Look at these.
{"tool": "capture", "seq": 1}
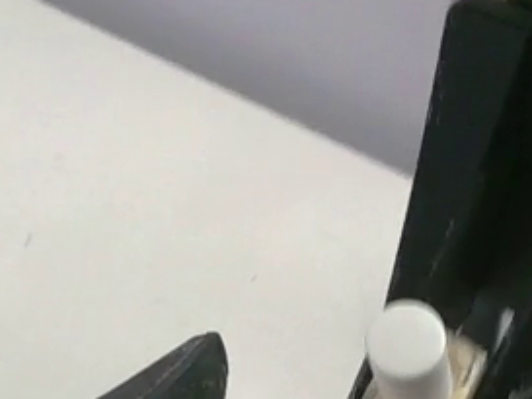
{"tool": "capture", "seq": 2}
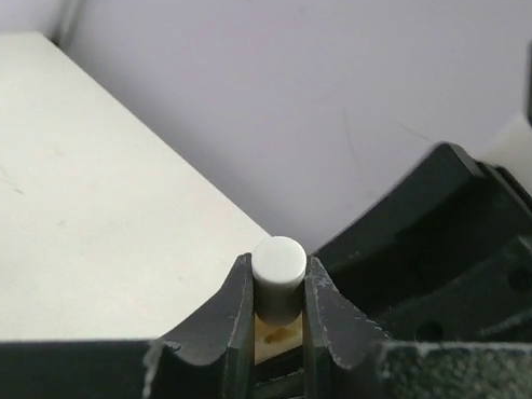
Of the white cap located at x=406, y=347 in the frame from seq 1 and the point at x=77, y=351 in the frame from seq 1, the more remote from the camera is the point at x=77, y=351 in the frame from seq 1.
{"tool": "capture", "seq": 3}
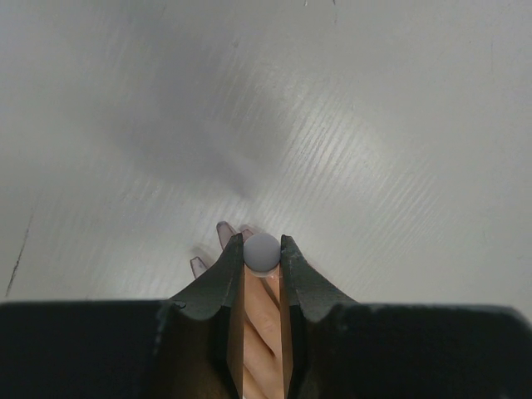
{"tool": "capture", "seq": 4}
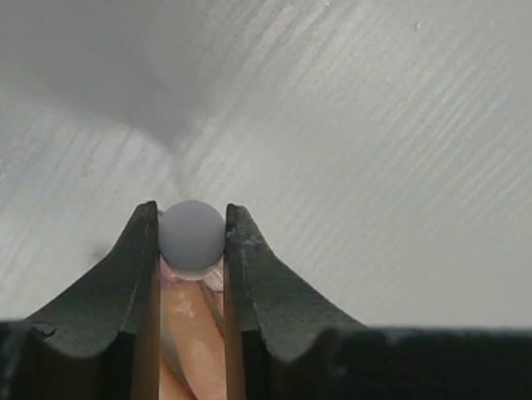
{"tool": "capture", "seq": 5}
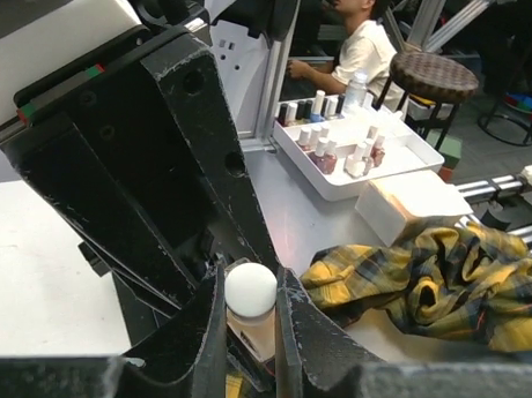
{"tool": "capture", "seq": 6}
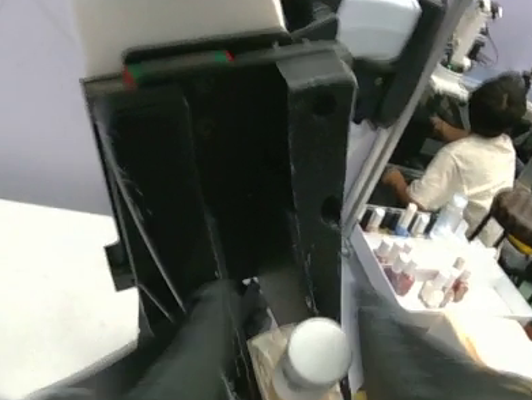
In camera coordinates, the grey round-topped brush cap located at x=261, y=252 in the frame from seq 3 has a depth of 130 millimeters.
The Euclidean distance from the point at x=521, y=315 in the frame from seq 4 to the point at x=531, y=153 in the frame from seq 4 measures 74 millimeters.
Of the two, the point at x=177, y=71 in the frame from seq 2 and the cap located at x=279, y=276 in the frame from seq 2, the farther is the point at x=177, y=71 in the frame from seq 2.
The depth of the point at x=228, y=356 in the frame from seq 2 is 67 millimeters.
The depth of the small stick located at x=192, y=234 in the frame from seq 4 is 130 millimeters.
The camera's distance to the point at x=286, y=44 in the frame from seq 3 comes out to 153 millimeters.
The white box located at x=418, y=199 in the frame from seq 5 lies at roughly 646 millimeters from the camera.
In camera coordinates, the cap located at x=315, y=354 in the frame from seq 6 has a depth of 137 millimeters.
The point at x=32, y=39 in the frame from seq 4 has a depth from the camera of 144 millimeters.
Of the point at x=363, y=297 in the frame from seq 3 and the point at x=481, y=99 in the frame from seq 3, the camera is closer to the point at x=481, y=99 in the frame from seq 3.
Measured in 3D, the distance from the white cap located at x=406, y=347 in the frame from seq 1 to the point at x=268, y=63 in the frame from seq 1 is 713 millimeters.
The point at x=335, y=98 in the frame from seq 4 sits 172 millimeters from the camera.
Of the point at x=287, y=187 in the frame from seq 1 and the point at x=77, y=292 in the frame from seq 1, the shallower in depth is the point at x=77, y=292 in the frame from seq 1.
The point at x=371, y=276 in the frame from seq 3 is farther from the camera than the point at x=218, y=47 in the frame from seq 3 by 62 millimeters.
